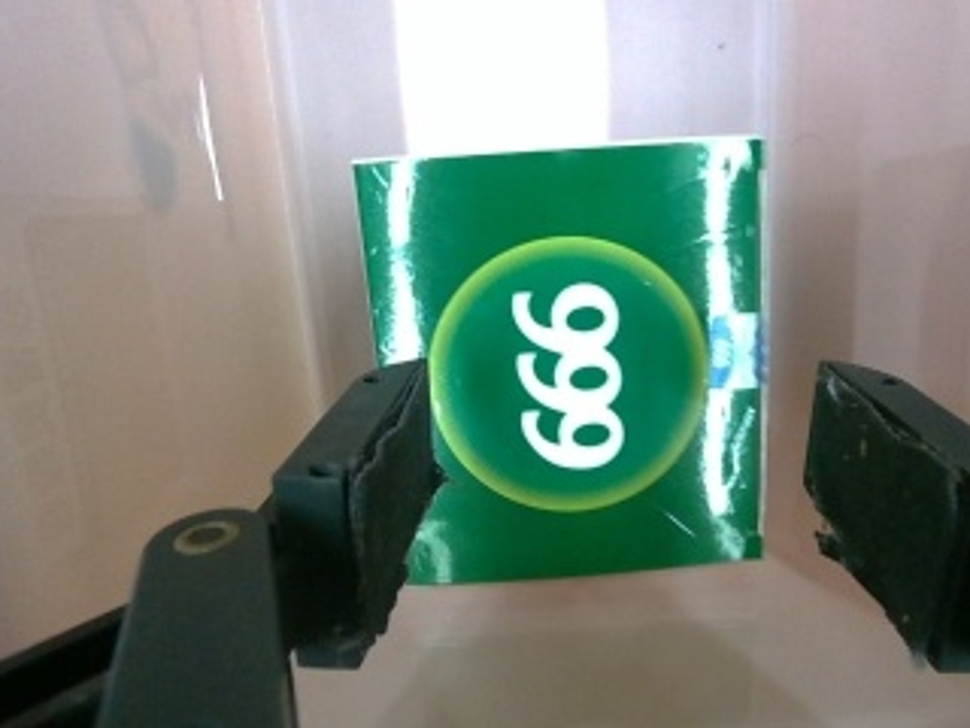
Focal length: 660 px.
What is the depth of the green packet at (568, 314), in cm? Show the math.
Real span ≈ 8.3 cm
Endpoints: (558, 151), (586, 571)
Apparent span = √((586 - 558)² + (571 - 151)²) = 421 px
Distance = focal length × real span / apparent span = 660 × 8.3 / 421 = 13.0 cm
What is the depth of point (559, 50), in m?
0.18
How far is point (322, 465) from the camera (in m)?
0.07
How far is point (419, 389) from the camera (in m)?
0.09
